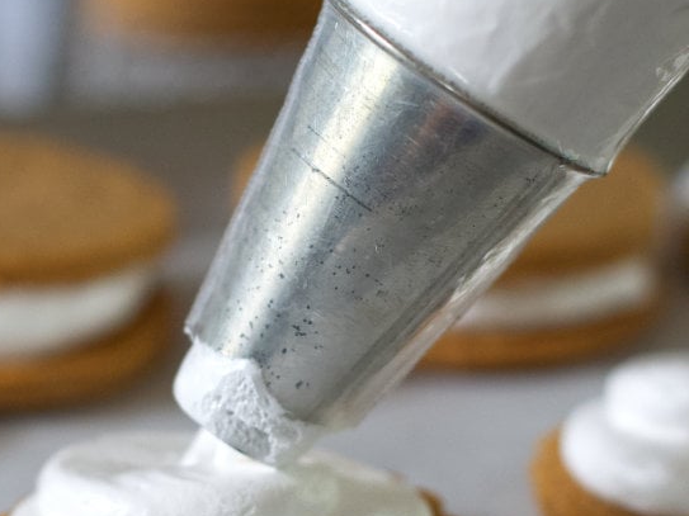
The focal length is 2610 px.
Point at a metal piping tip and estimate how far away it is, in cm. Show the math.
Pixel: (353, 241)
Endpoints: (225, 439), (453, 90)
Size in the image = sqrt((453 - 225)^2 + (439 - 90)^2) = 417 px
Actual size: about 4.2 cm
Distance = focal length * actual size / size in the image = 2610 * 4.2 / 417 = 26.3 cm
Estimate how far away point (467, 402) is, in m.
0.372
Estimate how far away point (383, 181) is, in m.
0.257
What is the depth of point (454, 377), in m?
0.380
